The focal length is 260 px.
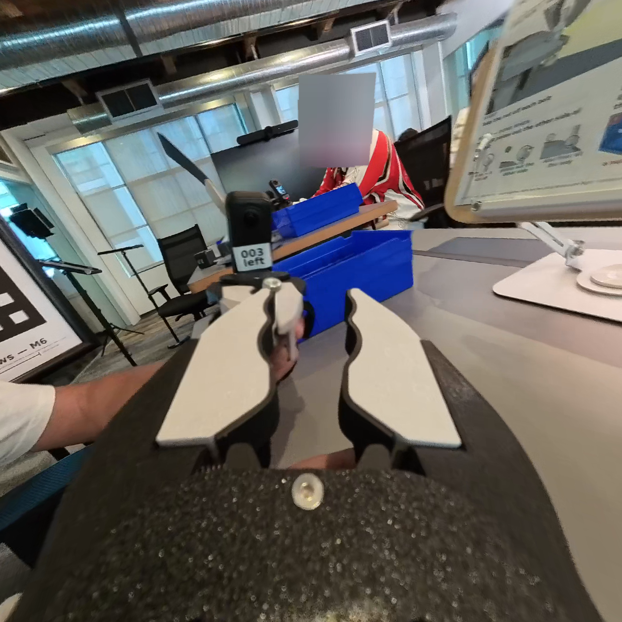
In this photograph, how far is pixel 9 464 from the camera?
1820mm

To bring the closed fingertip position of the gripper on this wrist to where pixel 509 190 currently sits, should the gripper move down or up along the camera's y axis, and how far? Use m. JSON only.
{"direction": "up", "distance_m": 0.128}

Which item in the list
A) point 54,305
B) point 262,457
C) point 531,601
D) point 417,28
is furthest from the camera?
point 417,28

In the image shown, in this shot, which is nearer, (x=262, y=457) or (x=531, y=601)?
(x=531, y=601)

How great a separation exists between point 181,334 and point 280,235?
2625 millimetres

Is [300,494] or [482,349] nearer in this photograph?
[300,494]

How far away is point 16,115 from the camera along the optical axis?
10.924ft

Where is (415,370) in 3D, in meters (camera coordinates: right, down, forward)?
(0.032, 0.018, 0.080)

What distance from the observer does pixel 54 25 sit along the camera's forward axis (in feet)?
7.005

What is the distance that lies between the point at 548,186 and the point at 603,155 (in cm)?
4.0

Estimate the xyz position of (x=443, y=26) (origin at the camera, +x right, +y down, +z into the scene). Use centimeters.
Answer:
(219.0, -470.3, 430.8)

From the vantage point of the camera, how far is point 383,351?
87mm

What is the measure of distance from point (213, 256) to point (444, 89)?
631.8cm

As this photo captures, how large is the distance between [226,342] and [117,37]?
3720 mm

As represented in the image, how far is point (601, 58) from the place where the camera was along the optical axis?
0.757 ft

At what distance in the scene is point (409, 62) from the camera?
4.889m

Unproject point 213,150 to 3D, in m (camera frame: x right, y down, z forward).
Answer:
(-1.683, -2.761, 4.498)

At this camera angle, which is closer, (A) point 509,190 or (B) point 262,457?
(B) point 262,457

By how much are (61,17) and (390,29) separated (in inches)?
167.23

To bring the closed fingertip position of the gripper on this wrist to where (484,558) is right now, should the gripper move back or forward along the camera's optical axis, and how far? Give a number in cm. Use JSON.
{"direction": "back", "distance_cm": 10.2}

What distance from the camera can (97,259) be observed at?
4.214 meters

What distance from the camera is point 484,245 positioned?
546 mm

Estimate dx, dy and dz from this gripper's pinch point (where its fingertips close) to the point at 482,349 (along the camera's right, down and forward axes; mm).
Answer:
(190, 53, 146)

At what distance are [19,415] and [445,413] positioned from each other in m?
0.500

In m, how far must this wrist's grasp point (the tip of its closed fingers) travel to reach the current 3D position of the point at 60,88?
5.272

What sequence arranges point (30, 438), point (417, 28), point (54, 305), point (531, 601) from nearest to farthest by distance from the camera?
point (531, 601) → point (30, 438) → point (54, 305) → point (417, 28)

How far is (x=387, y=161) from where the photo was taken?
126.0 cm
